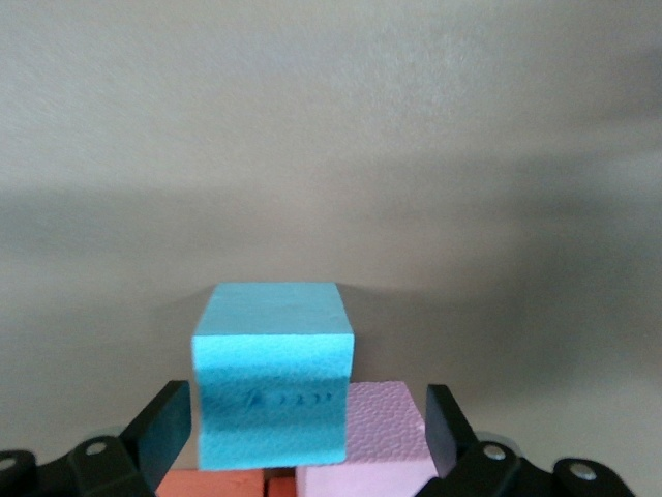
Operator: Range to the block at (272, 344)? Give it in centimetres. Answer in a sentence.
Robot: From the lens, the block at (272, 344) is about 14.4 centimetres away.
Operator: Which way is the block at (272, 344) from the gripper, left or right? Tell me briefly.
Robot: The block at (272, 344) lies to the gripper's left.
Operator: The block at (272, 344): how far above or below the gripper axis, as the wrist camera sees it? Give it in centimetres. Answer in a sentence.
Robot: The gripper's vertical error to the block at (272, 344), expressed in its own frame, is 3.1 centimetres up.
